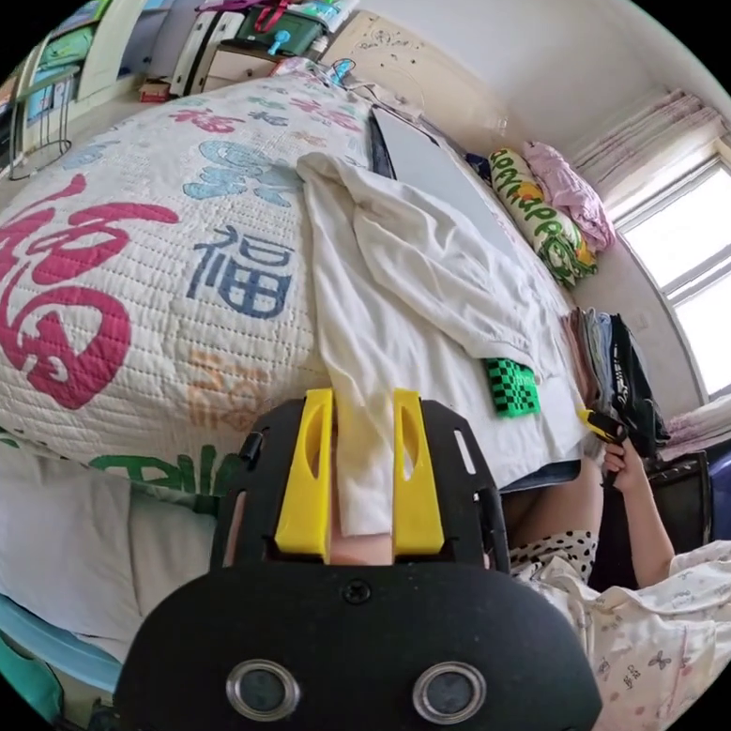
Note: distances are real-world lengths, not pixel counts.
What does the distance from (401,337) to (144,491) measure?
1.660ft

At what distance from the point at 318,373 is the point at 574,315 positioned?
1167 millimetres

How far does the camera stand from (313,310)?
238 mm

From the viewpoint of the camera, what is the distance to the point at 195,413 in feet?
0.613

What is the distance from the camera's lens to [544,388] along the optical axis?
0.447 meters

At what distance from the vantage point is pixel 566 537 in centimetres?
42.7

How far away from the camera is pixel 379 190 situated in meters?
0.321

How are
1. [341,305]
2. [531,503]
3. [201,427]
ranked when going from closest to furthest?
[201,427], [341,305], [531,503]

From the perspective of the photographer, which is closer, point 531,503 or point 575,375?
point 531,503

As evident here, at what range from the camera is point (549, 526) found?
49.3 cm

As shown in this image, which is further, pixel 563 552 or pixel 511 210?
pixel 511 210

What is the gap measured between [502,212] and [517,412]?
5.430 feet

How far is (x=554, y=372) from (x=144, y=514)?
0.854 metres

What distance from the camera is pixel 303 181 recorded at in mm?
349

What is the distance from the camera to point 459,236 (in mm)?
366

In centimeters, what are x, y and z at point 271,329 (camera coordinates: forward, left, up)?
(21.1, 7.8, 3.0)

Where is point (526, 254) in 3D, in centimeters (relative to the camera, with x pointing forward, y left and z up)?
(113.0, -81.2, 57.1)

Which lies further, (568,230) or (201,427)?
(568,230)

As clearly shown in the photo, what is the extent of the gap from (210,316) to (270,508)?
17.5cm

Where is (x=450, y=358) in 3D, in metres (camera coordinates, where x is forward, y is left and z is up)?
(0.307, -0.102, 0.009)

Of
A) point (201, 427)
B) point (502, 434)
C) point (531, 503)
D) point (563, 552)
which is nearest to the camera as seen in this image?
point (201, 427)

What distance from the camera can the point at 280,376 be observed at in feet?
0.694

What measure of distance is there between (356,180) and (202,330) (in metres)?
0.293
